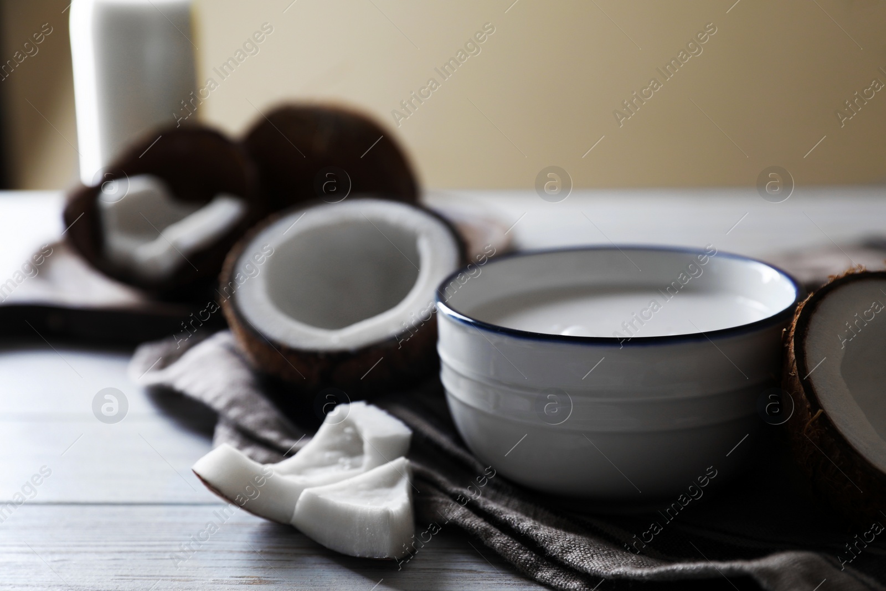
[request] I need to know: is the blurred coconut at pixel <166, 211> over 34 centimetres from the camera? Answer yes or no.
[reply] yes
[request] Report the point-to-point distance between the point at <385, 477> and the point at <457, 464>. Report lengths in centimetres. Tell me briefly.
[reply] Somewhere around 4.2 centimetres.
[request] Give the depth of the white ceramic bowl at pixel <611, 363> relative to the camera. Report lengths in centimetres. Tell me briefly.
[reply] The depth is 39.7 centimetres.
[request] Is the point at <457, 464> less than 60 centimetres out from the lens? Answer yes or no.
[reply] yes
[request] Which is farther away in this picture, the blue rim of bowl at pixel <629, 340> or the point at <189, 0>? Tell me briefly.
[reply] That's the point at <189, 0>.
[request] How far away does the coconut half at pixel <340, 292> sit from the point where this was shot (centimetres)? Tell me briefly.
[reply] It's 57.1 centimetres away.
